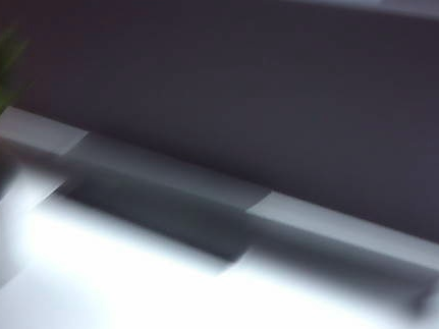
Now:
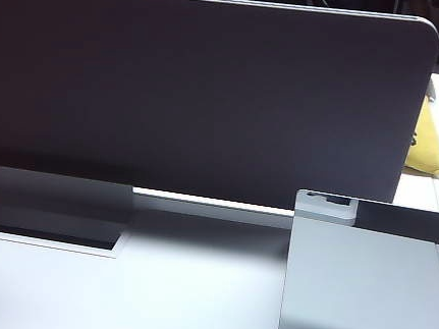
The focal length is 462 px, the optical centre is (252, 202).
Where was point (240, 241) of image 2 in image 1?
[370, 282]
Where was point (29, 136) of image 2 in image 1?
[168, 132]
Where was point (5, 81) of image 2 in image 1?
[152, 77]
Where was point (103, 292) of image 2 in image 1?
[214, 314]
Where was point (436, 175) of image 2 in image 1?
out of view
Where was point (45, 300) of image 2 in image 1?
[158, 311]
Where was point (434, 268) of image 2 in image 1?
out of view
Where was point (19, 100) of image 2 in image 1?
[163, 96]
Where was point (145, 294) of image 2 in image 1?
[256, 326]
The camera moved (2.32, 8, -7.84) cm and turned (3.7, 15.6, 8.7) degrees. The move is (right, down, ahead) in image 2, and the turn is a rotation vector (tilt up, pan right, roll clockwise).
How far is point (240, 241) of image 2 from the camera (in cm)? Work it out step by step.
Same point in image 1: (370, 282)
Lens distortion: small
With the camera's turn undone = (370, 282) rotated by (-3.7, -15.6, -8.7) degrees = (255, 301)
Shift in y = 301 − 241 = 60 px
Pixels from centre = 301 − 202 = 99 px
Depth = (focal length × move down − pixels from centre × move ahead) ÷ shift = (462 × 8 − 99 × (-7.84)) ÷ 60 = (3696 − (-776.16)) ÷ 60 = 4472.16 ÷ 60 = 74.5 cm
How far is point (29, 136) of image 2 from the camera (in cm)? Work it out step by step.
Same point in image 1: (168, 132)
Lens distortion: small
With the camera's turn undone = (168, 132) rotated by (-3.7, -15.6, -8.7) degrees = (21, 182)
Shift in y = 182 − 136 = 46 px
Pixels from centre = 182 − 202 = -20 px
Depth = (focal length × move down − pixels from centre × move ahead) ÷ shift = (462 × 8 − (-20) × (-7.84)) ÷ 46 = (3696 − 156.8) ÷ 46 = 3539.2 ÷ 46 = 76.9 cm
